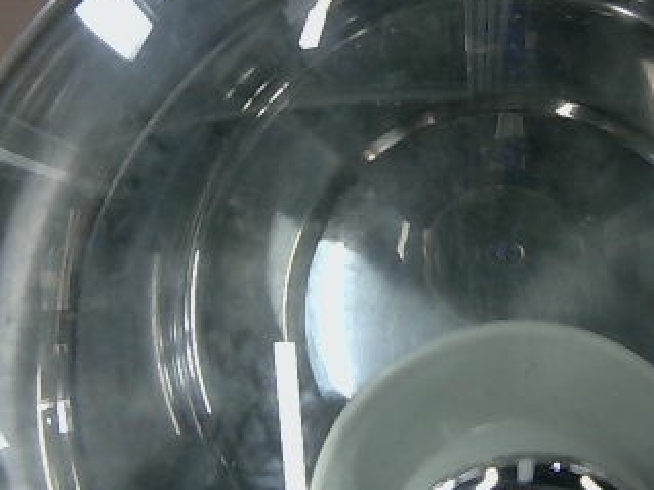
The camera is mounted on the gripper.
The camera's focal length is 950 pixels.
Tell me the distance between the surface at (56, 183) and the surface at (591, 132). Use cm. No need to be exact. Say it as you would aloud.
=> Fifteen centimetres.
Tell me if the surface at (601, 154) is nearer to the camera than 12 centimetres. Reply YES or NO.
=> NO.
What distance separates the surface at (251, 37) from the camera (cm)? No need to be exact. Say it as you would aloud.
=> Twenty-two centimetres.
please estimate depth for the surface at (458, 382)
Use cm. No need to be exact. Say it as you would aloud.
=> Fifteen centimetres.
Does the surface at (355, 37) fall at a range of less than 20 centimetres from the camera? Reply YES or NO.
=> NO.
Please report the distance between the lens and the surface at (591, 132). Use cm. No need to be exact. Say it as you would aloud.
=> Twenty-seven centimetres.
